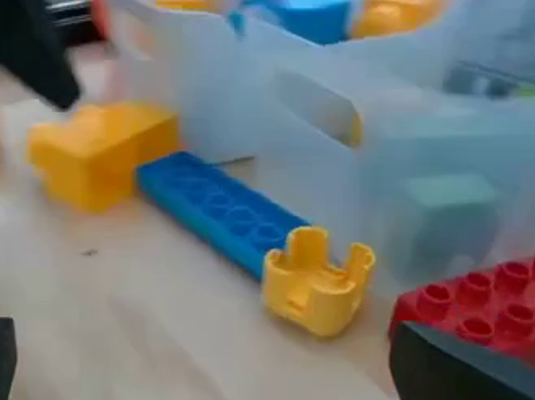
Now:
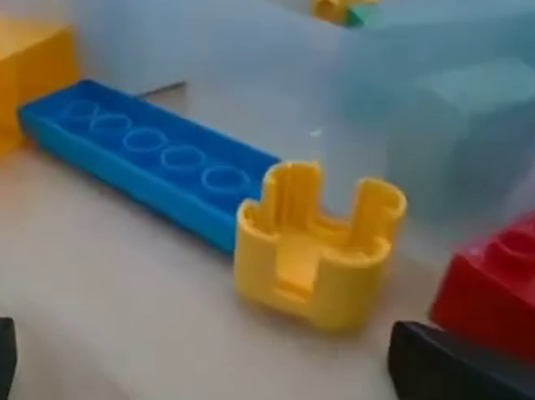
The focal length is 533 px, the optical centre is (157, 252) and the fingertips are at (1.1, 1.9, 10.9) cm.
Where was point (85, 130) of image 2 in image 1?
[178, 188]
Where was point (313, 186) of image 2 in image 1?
[322, 244]
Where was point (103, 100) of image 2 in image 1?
[193, 167]
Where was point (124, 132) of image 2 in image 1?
[205, 192]
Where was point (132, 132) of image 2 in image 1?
[210, 193]
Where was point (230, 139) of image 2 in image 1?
[276, 205]
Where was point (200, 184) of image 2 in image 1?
[251, 234]
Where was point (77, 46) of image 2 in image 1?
[180, 128]
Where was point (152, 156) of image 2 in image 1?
[221, 211]
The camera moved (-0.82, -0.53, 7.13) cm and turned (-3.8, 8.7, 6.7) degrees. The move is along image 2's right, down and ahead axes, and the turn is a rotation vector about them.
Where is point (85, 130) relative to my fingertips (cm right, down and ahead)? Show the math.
Same point in image 1: (178, 188)
Lens distortion: small
With the camera's turn undone = (178, 188) rotated by (3.8, -8.7, -6.7) degrees = (87, 154)
Disparity in y = 154 - 130 = 24 px
Pixels from centre = 154 - 252 = -98 px
Depth = (focal length · move down - pixels from centre · move ahead) / disparity = (533 · (-0.53) - (-98) · 7.13) / 24 = (-282.49 - (-698.74)) / 24 = 416.25 / 24 = 17.3 cm
Right of the camera = (x - centre x) · depth / focal length = (85 - 157) · 17.3 / 533 = -2.3 cm
Down from the camera = (y - centre y) · depth / focal length = (130 - 252) · 17.3 / 533 = -4.0 cm
Offset = (right, down, depth) - fingertips = (-2.3, -4.0, 17.3) - (1.1, 1.9, 10.9) = (-3.4, -5.9, 6.4) cm
Between the fingers? no
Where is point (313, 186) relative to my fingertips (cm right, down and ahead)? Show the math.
Same point in image 1: (322, 244)
Lens distortion: small
With the camera's turn undone = (322, 244) rotated by (3.8, -8.7, -6.7) degrees = (233, 195)
Disparity in x = 233 - 313 = -80 px
Pixels from centre = 233 - 157 = 76 px
Depth = (focal length · move right - pixels from centre · move ahead) / disparity = (533 · (-0.82) - 76 · 7.13) / (-80) = (-437.06 - 541.88) / (-80) = -978.94 / (-80) = 12.2 cm
Right of the camera = (x - centre x) · depth / focal length = (313 - 157) · 12.2 / 533 = 3.6 cm
Down from the camera = (y - centre y) · depth / focal length = (186 - 252) · 12.2 / 533 = -1.5 cm
Offset = (right, down, depth) - fingertips = (3.6, -1.5, 12.2) - (1.1, 1.9, 10.9) = (2.5, -3.4, 1.3) cm
Between the fingers? no
